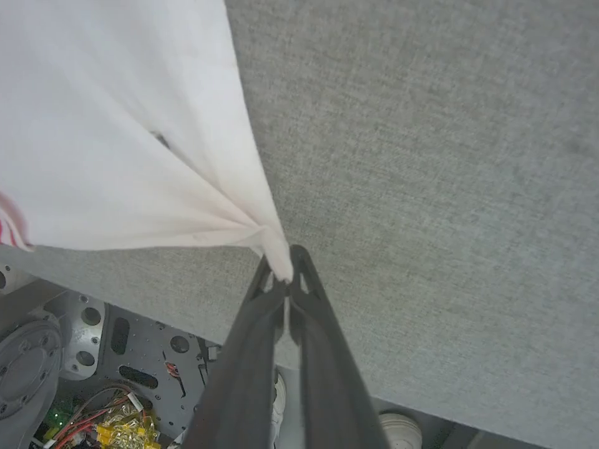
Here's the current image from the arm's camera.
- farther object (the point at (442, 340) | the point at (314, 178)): The point at (442, 340)
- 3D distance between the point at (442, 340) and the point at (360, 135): 10 cm
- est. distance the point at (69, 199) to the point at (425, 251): 16 cm
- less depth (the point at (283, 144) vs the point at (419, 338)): The point at (283, 144)
